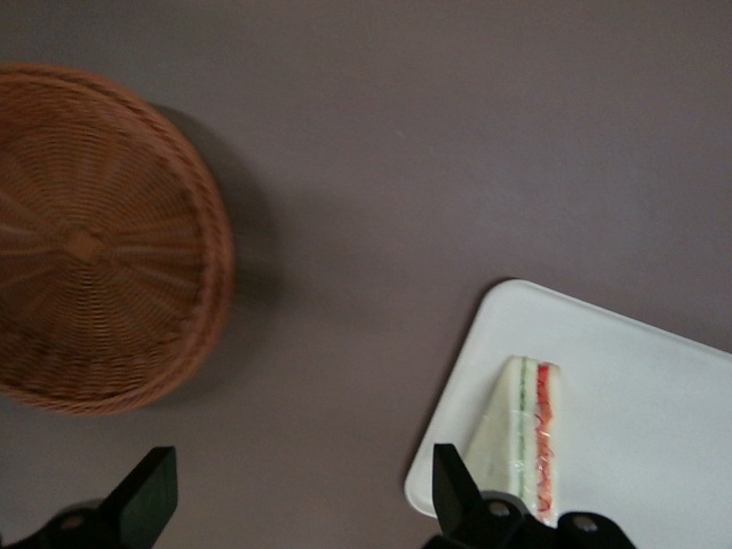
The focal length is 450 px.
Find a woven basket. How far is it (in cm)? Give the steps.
Location: (97, 236)
Endpoints: (117, 86), (117, 411)
Span in pixels = 411 - 86 = 325 px
Physical span ≈ 27.1 cm
Depth = focal length * physical span / span in pixels = 450 * 27.1 / 325 = 37.5 cm
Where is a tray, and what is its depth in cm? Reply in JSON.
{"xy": [641, 390], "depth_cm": 43.3}
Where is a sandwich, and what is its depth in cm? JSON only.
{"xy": [525, 440], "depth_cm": 38.5}
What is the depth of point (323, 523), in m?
0.477
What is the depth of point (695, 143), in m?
0.386
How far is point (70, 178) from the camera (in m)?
0.389
